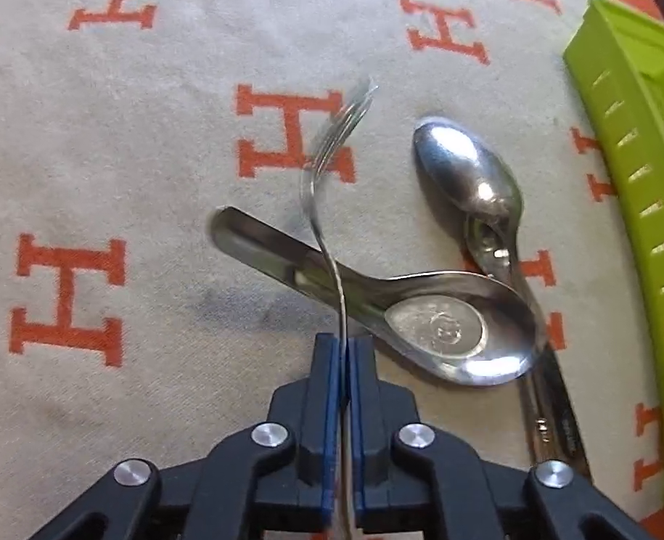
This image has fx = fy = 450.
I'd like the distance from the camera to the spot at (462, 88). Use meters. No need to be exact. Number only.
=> 0.20
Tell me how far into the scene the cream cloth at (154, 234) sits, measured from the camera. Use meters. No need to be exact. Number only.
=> 0.15
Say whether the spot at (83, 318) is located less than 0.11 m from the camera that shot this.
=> No.
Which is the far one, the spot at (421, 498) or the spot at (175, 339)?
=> spot at (175, 339)
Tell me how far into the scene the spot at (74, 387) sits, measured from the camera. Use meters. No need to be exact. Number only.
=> 0.13
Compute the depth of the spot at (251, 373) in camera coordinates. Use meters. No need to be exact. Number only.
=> 0.15
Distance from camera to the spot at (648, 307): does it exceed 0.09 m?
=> Yes.
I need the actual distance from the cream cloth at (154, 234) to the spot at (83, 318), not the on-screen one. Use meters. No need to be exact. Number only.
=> 0.04
